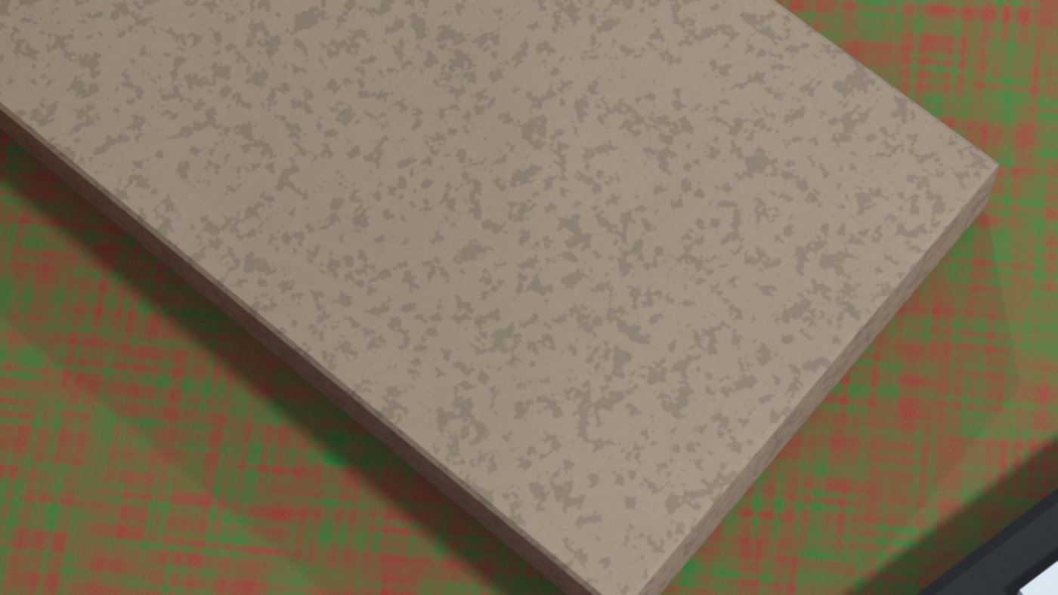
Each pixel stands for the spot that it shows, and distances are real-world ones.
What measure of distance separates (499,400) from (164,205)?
65mm

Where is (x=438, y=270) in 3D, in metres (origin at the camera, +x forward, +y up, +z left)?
(0.410, 0.004, 0.015)

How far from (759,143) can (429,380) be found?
0.217 ft

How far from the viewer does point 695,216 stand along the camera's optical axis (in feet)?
1.35

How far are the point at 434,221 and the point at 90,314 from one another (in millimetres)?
64

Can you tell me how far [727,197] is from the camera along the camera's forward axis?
41.1 cm

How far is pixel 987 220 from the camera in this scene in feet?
1.41

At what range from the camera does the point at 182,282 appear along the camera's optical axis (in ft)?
1.42

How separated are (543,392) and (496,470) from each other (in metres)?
0.01

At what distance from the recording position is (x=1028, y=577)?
39.5cm

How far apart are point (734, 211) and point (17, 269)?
0.12 meters

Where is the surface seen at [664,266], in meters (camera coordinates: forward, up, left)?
(0.408, 0.005, -0.022)

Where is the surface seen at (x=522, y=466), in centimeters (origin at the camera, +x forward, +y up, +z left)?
(39.9, -2.6, 0.1)

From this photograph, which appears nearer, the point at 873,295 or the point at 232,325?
the point at 873,295

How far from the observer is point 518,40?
0.42 meters

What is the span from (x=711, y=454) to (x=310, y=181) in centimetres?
8.0

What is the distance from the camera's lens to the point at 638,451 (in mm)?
398

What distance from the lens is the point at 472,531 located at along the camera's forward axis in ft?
1.37

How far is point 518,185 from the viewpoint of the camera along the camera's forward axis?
1.358 ft
